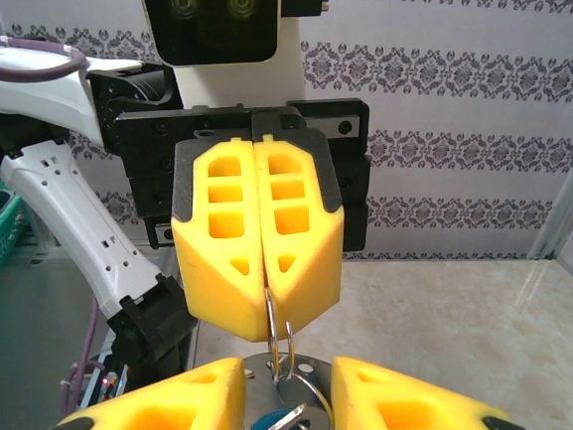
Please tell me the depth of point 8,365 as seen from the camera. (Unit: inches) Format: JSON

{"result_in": 19.6}

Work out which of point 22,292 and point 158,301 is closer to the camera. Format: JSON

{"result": "point 158,301"}

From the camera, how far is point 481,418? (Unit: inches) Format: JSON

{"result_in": 2.4}

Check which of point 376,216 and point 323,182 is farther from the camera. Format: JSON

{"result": "point 376,216"}

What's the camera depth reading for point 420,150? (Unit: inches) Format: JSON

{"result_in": 28.3}

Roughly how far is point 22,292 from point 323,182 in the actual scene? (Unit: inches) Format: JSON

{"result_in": 26.4}

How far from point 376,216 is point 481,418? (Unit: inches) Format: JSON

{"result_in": 29.1}

